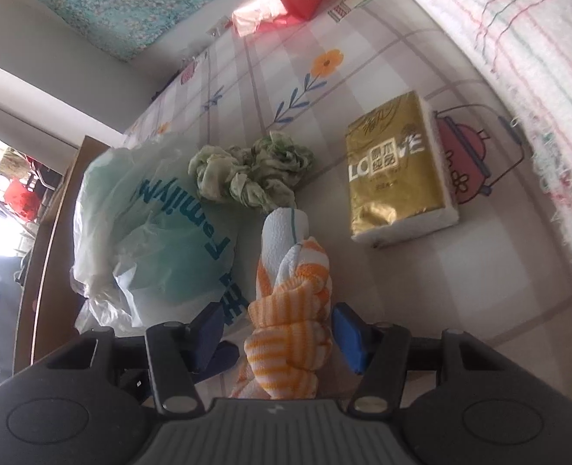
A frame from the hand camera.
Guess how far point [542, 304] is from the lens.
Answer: I'd estimate 11cm.
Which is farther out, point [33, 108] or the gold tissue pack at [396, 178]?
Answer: Point [33, 108] is deeper.
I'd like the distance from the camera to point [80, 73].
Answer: That's 144cm.
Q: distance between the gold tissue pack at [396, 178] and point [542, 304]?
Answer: 10cm
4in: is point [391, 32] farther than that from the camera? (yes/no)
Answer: Yes.
